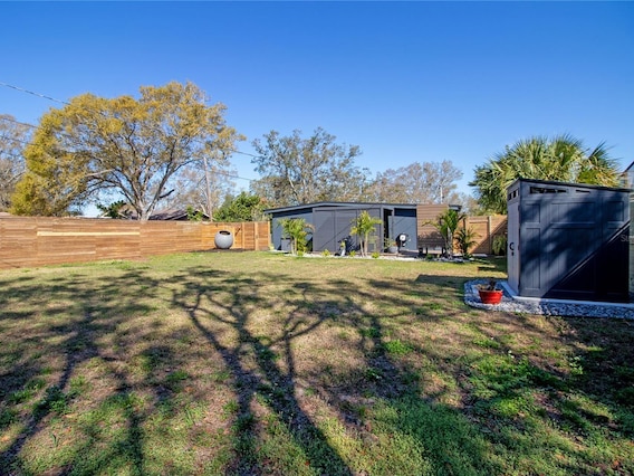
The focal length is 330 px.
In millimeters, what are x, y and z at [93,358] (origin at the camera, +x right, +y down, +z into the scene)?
(-2225, 1191, 3196)

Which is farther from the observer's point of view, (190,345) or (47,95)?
(47,95)

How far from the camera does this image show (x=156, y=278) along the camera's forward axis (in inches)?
318

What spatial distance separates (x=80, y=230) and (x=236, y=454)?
12.8 meters

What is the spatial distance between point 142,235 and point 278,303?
10.9 m

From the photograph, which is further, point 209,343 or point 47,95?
point 47,95

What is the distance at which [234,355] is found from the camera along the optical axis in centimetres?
331

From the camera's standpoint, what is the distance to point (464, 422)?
2.20m

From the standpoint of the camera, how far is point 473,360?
3.22 m

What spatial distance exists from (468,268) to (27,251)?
1379 centimetres

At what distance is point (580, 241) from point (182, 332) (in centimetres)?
615

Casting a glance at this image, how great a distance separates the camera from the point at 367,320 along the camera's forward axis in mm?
4596

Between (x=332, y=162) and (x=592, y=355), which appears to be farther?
(x=332, y=162)

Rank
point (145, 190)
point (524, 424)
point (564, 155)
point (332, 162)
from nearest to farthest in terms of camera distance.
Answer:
point (524, 424), point (564, 155), point (145, 190), point (332, 162)

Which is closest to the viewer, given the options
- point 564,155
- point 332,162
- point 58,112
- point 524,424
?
point 524,424

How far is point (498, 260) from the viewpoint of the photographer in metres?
12.1

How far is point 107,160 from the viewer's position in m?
22.5

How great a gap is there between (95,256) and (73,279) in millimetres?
4981

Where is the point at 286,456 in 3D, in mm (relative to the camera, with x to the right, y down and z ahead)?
(-176, 1228, 1857)

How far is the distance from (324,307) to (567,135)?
903 cm

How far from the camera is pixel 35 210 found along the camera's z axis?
70.5 ft

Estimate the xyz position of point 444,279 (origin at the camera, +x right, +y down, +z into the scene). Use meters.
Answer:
(3.00, 0.99, 7.94)

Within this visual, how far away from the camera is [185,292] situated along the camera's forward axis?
6439 millimetres
